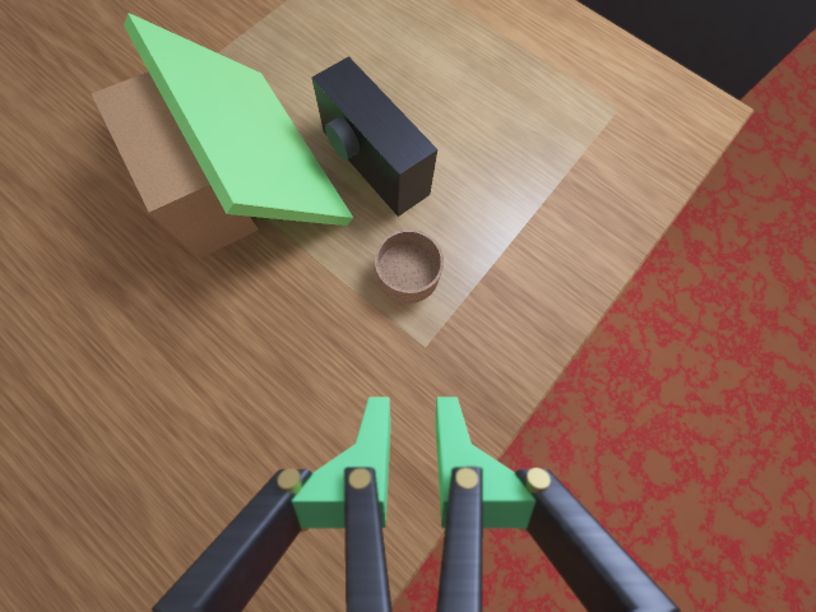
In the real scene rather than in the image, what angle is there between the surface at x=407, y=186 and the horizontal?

90 deg.

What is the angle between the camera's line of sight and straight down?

18 deg.

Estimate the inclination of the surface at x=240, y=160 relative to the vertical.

42 deg.

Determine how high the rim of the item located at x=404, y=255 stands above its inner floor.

18 millimetres.

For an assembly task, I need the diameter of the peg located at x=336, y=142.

28 millimetres.

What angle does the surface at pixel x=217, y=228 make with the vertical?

0 deg.

